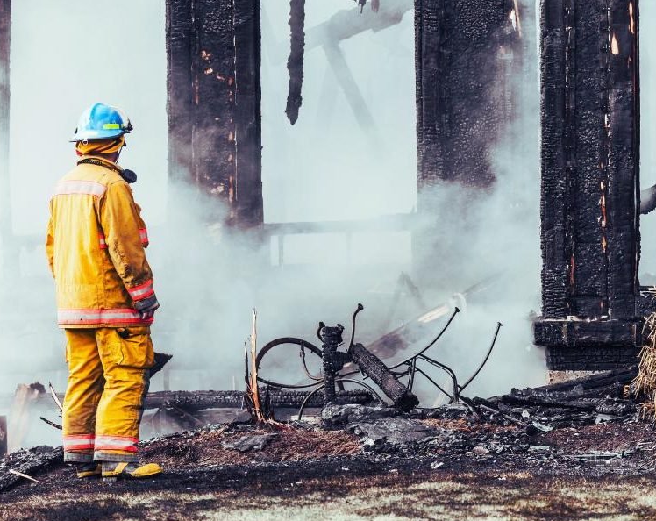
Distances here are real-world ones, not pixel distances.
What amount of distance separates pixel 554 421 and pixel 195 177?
838 centimetres

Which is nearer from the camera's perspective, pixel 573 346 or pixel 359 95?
pixel 573 346

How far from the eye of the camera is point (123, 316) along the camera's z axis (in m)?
8.22

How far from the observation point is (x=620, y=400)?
12.1 meters

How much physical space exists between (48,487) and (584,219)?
6135mm

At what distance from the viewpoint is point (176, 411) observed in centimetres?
1555

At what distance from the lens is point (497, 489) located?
7303mm

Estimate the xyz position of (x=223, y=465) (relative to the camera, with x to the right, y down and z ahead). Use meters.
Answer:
(-0.56, 1.09, 9.52)

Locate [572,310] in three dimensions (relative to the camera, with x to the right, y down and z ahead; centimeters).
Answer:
(182, 38, 1332)

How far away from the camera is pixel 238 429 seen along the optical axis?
11.4 metres

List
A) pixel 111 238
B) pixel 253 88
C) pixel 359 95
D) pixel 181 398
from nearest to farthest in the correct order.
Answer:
pixel 111 238, pixel 181 398, pixel 253 88, pixel 359 95

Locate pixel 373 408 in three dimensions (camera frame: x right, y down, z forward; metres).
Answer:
(0.29, 0.96, 11.55)

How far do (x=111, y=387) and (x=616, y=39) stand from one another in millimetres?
6371

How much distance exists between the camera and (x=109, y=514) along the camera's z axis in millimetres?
6740

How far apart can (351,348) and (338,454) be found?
2.54 metres

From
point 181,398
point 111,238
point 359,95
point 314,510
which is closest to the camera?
point 314,510

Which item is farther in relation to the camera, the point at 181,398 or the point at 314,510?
the point at 181,398

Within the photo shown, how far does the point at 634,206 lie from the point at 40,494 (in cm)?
661

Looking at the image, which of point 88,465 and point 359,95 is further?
point 359,95

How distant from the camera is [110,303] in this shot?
8224 millimetres

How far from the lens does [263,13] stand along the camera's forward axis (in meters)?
30.5

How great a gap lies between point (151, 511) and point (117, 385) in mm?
1467

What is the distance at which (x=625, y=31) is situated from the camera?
13249 mm
